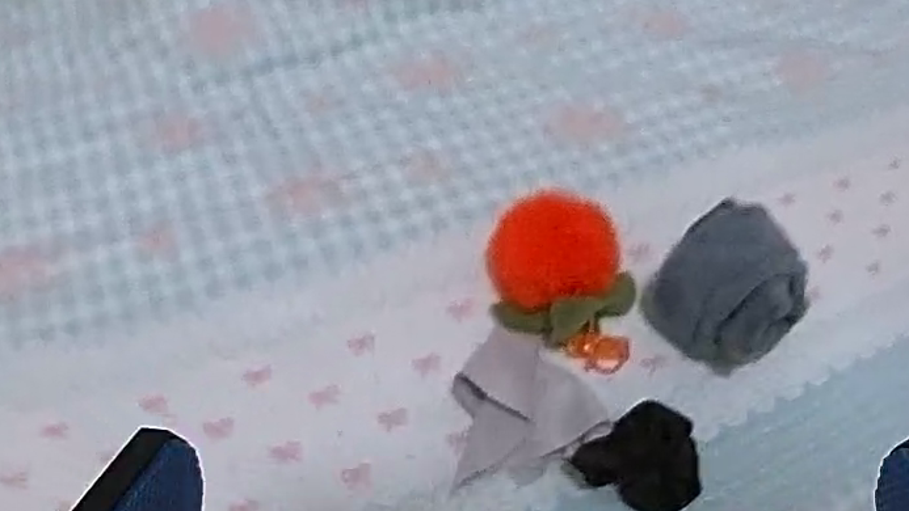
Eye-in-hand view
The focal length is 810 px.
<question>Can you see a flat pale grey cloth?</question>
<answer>yes</answer>
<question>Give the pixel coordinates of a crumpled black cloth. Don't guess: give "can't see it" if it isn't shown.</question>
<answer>(x=640, y=456)</answer>
